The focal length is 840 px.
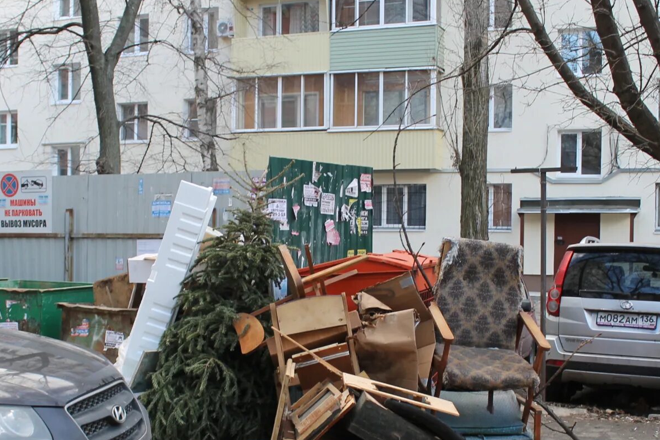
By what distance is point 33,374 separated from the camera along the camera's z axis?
355 cm

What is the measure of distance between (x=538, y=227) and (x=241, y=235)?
19.8 meters

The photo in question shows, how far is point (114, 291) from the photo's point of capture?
25.1 ft

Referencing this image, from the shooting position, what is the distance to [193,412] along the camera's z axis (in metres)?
5.32

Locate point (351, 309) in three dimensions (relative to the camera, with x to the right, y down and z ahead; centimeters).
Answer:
(14, 59, 548)

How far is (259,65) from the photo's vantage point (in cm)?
2623

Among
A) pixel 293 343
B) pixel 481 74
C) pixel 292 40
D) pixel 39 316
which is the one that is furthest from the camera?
pixel 292 40

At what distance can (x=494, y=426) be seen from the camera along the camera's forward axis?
527 cm

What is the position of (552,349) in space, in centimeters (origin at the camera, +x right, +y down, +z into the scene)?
(225, 131, 843)

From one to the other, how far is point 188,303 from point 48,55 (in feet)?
84.4

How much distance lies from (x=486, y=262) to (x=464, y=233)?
4196 millimetres

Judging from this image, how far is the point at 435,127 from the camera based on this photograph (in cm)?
2396

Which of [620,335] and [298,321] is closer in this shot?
[298,321]

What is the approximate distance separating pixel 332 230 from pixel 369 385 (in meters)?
5.57

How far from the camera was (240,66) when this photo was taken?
26.4 m

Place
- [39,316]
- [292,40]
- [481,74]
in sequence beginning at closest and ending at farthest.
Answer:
[39,316], [481,74], [292,40]

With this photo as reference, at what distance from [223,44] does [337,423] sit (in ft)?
79.1

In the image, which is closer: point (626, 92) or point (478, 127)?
point (626, 92)

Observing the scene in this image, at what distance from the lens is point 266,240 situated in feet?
20.0

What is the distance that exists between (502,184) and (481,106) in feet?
47.7

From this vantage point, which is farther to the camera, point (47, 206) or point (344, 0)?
point (344, 0)

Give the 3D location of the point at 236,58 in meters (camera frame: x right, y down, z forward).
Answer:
(-2.92, -5.01, 26.51)

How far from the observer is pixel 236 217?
6.18 m
